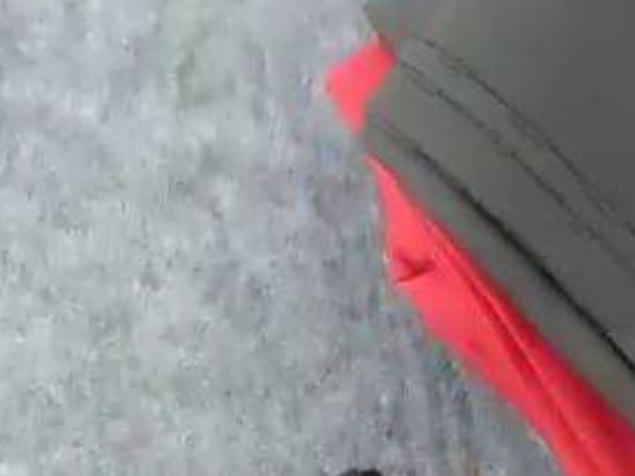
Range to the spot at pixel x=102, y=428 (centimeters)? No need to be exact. 27 cm
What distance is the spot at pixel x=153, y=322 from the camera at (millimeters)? 272 mm
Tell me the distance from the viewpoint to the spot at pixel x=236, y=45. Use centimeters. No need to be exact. 27 cm
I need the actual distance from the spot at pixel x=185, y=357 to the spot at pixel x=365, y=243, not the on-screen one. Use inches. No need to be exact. 2 in
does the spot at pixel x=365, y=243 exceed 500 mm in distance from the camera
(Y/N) N
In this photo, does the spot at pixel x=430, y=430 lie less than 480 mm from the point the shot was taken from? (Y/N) Y
